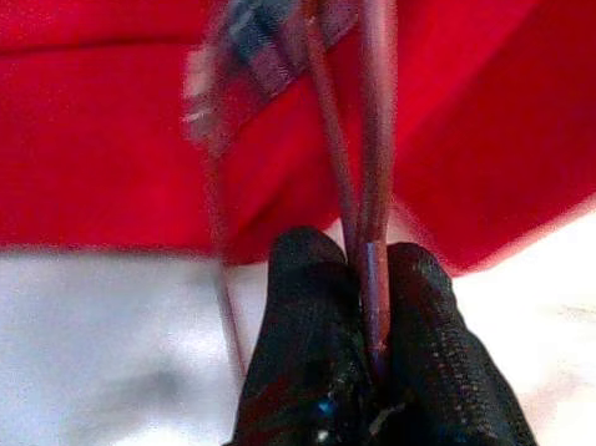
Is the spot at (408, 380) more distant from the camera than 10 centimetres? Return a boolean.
False
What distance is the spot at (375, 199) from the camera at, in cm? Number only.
6.8
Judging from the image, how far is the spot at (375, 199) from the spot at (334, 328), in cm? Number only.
1.8
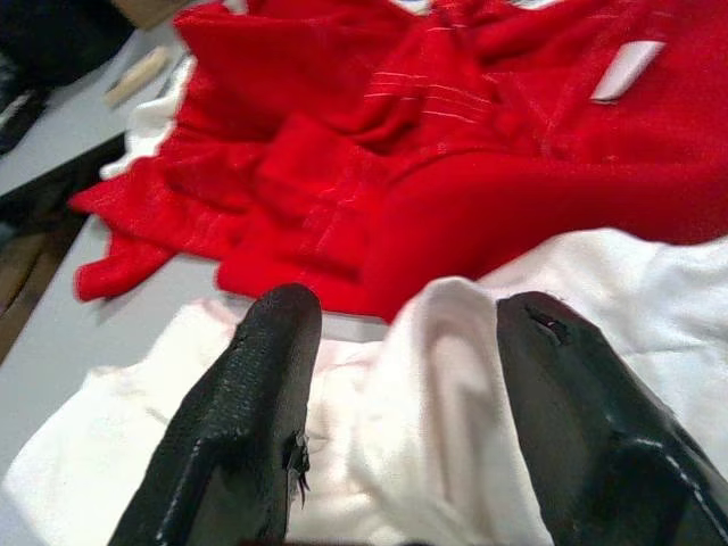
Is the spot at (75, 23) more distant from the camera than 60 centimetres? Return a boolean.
True
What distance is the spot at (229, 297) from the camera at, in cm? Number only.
29.6
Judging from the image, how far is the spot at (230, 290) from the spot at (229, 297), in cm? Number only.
1.3
